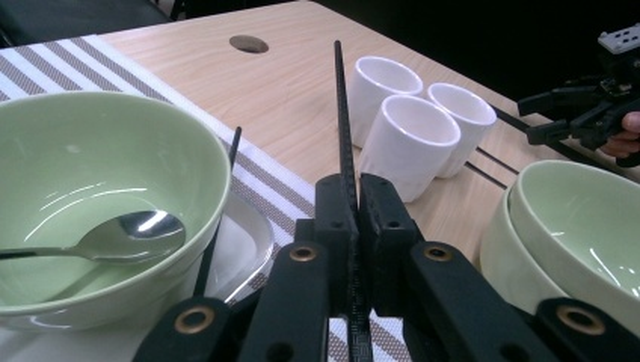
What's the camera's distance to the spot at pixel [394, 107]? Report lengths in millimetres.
It's about 265mm away.

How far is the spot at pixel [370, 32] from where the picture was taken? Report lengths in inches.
Its depth is about 22.1in.

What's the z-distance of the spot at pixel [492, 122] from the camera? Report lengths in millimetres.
Around 271mm.

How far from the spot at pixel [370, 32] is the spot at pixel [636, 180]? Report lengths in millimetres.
Looks like 434mm.

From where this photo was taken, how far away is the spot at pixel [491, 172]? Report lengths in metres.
That's 0.346m.

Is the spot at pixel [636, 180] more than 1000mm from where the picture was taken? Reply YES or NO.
NO.

